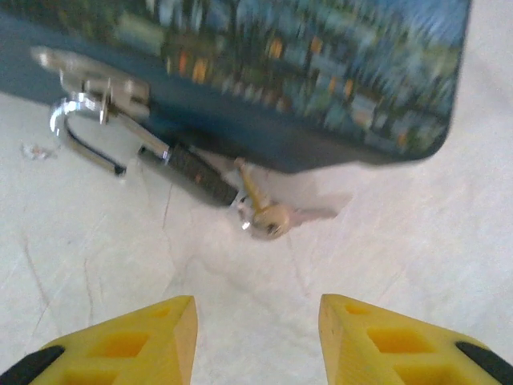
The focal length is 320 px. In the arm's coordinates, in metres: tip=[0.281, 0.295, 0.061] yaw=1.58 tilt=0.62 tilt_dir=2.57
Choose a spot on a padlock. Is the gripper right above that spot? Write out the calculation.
Padlock: at (192, 172)
Going straight down, the gripper lands at: (217, 279)
Gap right in the picture ≈ -0.016 m
Gap up in the picture ≈ 0.042 m
Picture right, in the arm's axes = (cos(yaw), sin(yaw)) = (cos(1.58), sin(1.58)) = (-0.009, 1.000)
Picture up, in the arm's axes = (-sin(yaw), cos(yaw)) = (-1.000, -0.009)
Move = gap right * picture right + gap up * picture up = -0.016 * (-0.009, 1.000) + 0.042 * (-1.000, -0.009) = (-0.042, -0.016) m
Goal = tip + move = (0.281, 0.295) + (-0.042, -0.016) = (0.239, 0.279) m
Distance to move = sqrt((-0.042)^2 + (-0.016)^2) = 0.045 m
Lined up (within 0.02 m)? 0.045 >= 0.02, so no
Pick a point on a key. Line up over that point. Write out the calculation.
Key: at (258, 206)
Going straight down, the gripper lands at: (217, 279)
Gap right in the picture ≈ 0.019 m
Gap up in the picture ≈ 0.032 m
Picture right, in the arm's axes = (cos(yaw), sin(yaw)) = (cos(1.58), sin(1.58)) = (-0.009, 1.000)
Picture up, in the arm's axes = (-sin(yaw), cos(yaw)) = (-1.000, -0.009)
Move = gap right * picture right + gap up * picture up = 0.019 * (-0.009, 1.000) + 0.032 * (-1.000, -0.009) = (-0.032, 0.019) m
Goal = tip + move = (0.281, 0.295) + (-0.032, 0.019) = (0.249, 0.314) m
Distance to move = sqrt((-0.032)^2 + 0.019^2) = 0.037 m
Already lined up (within 0.02 m)? 0.037 >= 0.02, so no
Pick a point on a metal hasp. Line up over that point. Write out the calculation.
Metal hasp: at (83, 75)
Going straight down, the gripper lands at: (217, 279)
Gap right in the picture ≈ -0.044 m
Gap up in the picture ≈ 0.059 m
Picture right, in the arm's axes = (cos(yaw), sin(yaw)) = (cos(1.58), sin(1.58)) = (-0.009, 1.000)
Picture up, in the arm's axes = (-sin(yaw), cos(yaw)) = (-1.000, -0.009)
Move = gap right * picture right + gap up * picture up = -0.044 * (-0.009, 1.000) + 0.059 * (-1.000, -0.009) = (-0.059, -0.045) m
Goal = tip + move = (0.281, 0.295) + (-0.059, -0.045) = (0.222, 0.250) m
Distance to move = sqrt((-0.059)^2 + (-0.045)^2) = 0.074 m
Already lined up (within 0.02 m)? 0.074 >= 0.02, so no
